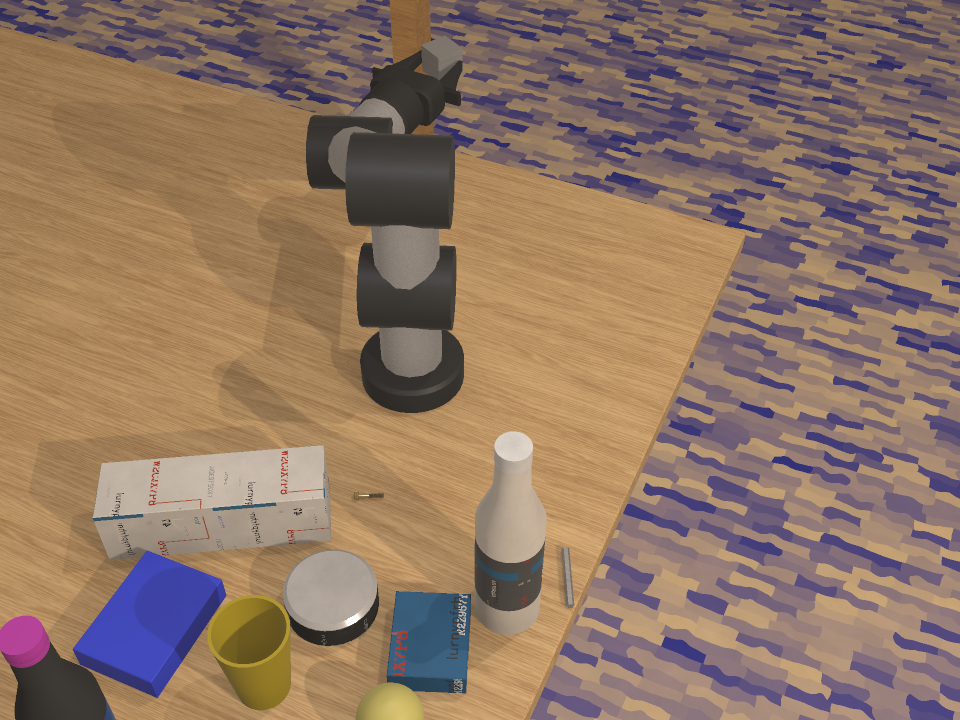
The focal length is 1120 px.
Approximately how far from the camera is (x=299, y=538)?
1.075 m

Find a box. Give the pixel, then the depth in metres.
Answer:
(430, 641), 0.979 metres

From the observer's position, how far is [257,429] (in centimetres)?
118.2

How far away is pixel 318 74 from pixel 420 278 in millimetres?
2109

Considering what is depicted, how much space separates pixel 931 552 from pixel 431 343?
4.025 feet

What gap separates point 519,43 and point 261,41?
72.9 centimetres

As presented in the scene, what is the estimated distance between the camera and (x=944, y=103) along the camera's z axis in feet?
9.718

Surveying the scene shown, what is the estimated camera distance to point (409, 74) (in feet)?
4.572

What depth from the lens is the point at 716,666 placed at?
5.972ft

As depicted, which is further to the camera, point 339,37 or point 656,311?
point 339,37

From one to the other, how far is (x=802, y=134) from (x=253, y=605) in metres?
2.309

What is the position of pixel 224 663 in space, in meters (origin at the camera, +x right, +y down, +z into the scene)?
(-0.203, 0.242, 0.891)

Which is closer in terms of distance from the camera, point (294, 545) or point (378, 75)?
point (294, 545)

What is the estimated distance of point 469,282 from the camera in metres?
1.344

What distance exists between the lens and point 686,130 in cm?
287.0

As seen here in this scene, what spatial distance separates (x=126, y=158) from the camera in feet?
4.966

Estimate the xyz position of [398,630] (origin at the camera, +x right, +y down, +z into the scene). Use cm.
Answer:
(-7.2, 23.8, 98.6)

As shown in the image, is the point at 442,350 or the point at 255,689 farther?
the point at 442,350

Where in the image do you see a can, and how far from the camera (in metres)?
[331, 597], 1.000 metres
